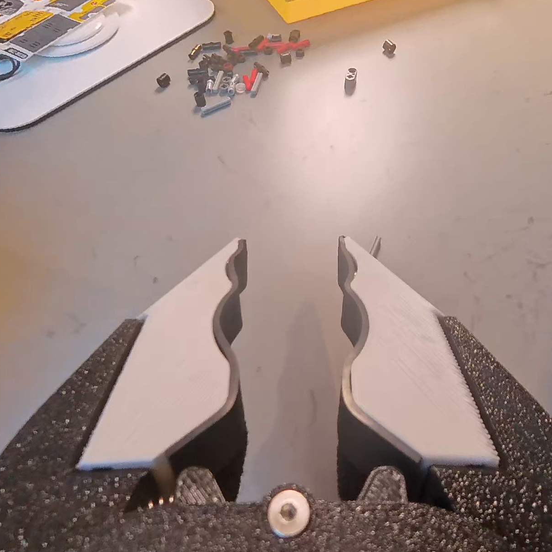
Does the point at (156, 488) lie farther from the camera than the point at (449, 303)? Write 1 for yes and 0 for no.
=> 0
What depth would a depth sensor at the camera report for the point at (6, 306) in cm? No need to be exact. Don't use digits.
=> Twenty-one centimetres
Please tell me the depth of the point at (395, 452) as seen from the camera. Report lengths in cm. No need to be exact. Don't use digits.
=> Six centimetres
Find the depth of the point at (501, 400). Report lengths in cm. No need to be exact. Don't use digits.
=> Seven centimetres
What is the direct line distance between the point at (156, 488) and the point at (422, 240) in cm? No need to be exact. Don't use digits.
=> Eighteen centimetres
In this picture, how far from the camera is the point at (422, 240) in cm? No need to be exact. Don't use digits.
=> Twenty centimetres
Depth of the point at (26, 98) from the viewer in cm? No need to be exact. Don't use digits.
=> Thirty-one centimetres
